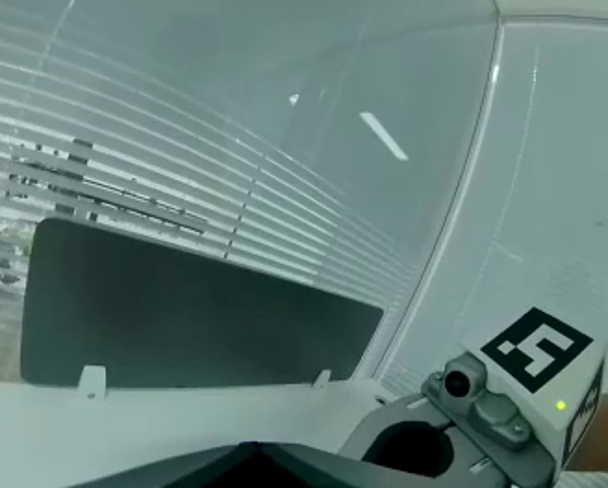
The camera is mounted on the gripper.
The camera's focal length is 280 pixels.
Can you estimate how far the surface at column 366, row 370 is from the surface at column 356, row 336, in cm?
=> Estimated: 24.7cm.
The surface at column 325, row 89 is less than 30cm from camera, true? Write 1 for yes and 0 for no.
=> 0
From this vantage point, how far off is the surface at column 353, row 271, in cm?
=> About 69.6cm from the camera.
